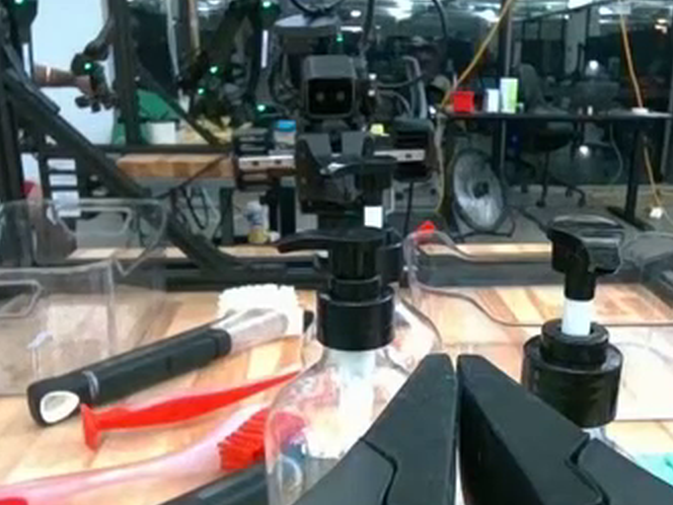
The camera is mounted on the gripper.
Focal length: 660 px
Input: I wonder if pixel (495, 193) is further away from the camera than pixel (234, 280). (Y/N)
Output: Y
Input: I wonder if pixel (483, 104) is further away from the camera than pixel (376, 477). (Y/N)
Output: Y
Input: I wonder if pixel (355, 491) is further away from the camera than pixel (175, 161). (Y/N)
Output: N
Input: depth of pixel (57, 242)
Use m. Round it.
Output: 0.75 m
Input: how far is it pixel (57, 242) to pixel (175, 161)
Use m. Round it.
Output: 1.00 m
